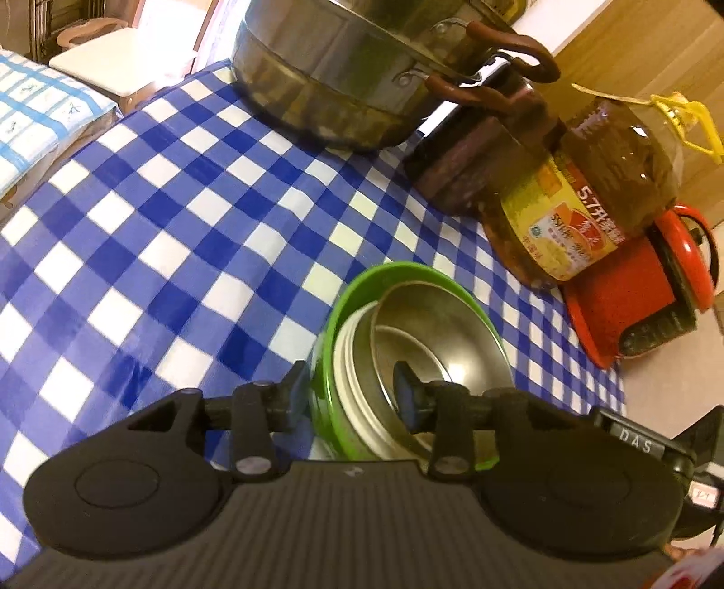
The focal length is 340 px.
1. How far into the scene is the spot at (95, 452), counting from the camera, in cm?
5.1 cm.
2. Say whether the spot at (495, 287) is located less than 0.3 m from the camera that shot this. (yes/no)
No.
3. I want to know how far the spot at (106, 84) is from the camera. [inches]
23.7 in.
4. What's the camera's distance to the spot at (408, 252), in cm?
33.4 cm.
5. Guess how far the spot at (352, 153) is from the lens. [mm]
362 mm.
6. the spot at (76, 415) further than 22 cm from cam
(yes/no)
No.
